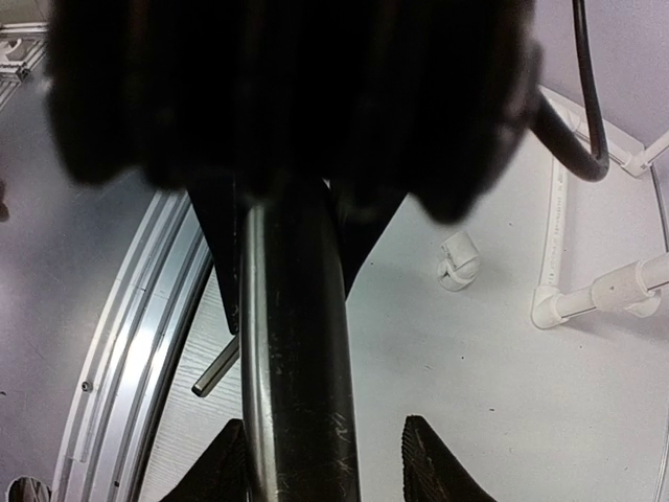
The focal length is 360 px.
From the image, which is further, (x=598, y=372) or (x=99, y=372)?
(x=598, y=372)

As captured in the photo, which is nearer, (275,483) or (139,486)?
(275,483)

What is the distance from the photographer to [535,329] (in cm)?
37.8

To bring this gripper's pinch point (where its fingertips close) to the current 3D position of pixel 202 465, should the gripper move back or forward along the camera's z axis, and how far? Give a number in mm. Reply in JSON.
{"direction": "back", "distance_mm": 26}

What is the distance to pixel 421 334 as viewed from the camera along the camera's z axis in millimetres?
366

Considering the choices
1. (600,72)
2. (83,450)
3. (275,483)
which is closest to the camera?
(275,483)

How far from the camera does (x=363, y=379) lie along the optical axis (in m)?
0.344

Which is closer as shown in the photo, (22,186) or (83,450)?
(83,450)

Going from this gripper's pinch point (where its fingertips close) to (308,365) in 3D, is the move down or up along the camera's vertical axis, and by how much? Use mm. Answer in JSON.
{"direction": "up", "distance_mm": 25}

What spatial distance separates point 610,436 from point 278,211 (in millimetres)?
527

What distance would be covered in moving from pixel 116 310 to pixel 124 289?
0.024 m

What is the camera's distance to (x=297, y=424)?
7.3 cm

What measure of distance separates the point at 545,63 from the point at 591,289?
482mm

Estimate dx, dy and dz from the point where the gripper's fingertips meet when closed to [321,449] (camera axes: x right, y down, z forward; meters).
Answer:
(-0.003, -0.008, -0.022)

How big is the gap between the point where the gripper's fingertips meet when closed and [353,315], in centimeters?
27.4

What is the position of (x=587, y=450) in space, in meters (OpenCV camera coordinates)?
(0.332, 0.252, 0.326)

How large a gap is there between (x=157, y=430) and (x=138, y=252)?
0.189 metres

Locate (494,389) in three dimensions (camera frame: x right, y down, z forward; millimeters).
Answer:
(186, 152, 349)

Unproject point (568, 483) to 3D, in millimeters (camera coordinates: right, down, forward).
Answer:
(297, 285, 310)

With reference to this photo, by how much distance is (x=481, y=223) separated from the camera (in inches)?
16.57

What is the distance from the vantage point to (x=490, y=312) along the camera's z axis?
38.1cm

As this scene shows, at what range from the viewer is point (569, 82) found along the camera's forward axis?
0.532 m

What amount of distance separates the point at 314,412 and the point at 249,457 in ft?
0.063

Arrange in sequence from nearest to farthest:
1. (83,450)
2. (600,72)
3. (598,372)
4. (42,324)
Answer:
(83,450) < (42,324) < (598,372) < (600,72)

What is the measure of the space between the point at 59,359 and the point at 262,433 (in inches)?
14.57

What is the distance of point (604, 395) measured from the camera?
13.90 inches

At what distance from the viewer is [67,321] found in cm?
32.1
